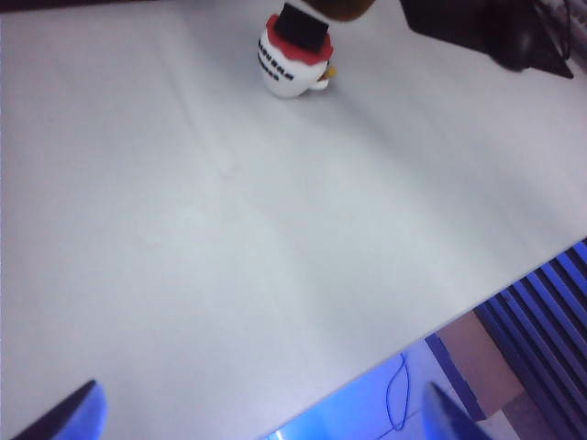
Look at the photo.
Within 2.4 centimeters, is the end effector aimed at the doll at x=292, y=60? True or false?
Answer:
false
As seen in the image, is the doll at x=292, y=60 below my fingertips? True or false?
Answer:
false
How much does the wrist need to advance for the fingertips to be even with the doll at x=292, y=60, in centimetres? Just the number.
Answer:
24.4
